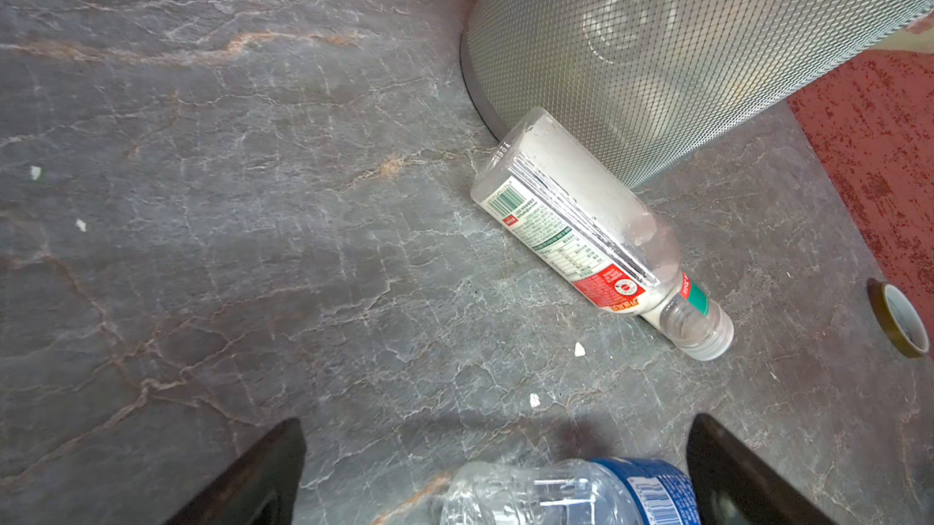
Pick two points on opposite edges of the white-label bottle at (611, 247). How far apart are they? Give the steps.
Actual size: about 6.9 cm
Endpoints: (576, 288), (647, 207)
Size in pixels = sqrt((647 - 576)^2 + (288 - 207)^2) = 108 px
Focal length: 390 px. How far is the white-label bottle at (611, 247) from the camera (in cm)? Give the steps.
Distance = focal length * actual size / size in pixels = 390 * 6.9 / 108 = 24.9 cm
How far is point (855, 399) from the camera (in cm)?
39.7
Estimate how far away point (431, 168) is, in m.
0.266
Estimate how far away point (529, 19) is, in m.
0.251
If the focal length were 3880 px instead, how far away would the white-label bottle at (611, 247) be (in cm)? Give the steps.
Distance = focal length * actual size / size in pixels = 3880 * 6.9 / 108 = 247.9 cm
